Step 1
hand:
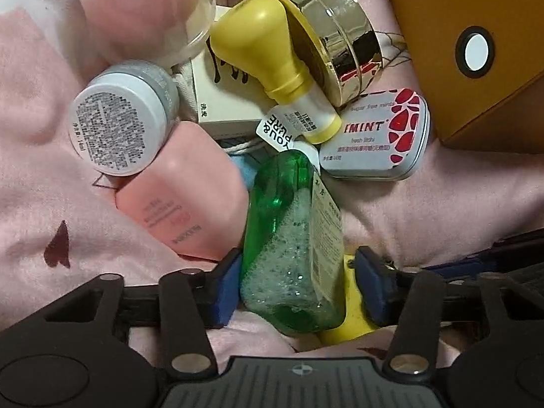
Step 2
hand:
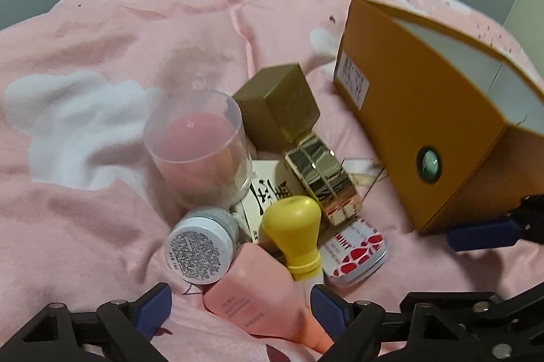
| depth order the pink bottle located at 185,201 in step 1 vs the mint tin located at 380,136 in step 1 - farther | the mint tin |
